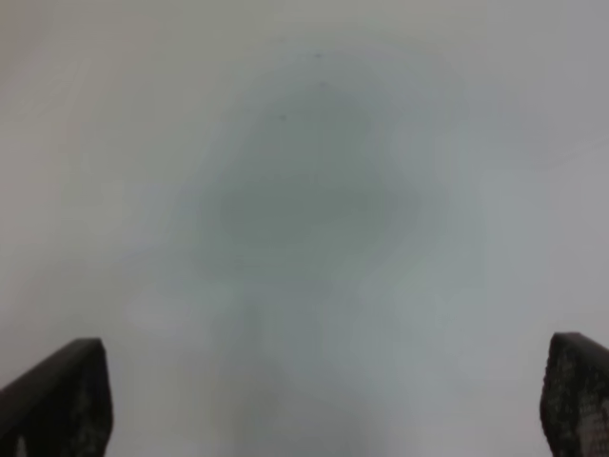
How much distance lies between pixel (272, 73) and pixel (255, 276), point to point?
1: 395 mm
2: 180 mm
2
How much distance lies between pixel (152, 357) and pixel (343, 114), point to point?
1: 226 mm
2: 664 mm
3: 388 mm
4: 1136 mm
1
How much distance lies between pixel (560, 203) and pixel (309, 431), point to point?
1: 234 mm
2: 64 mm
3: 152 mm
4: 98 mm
1
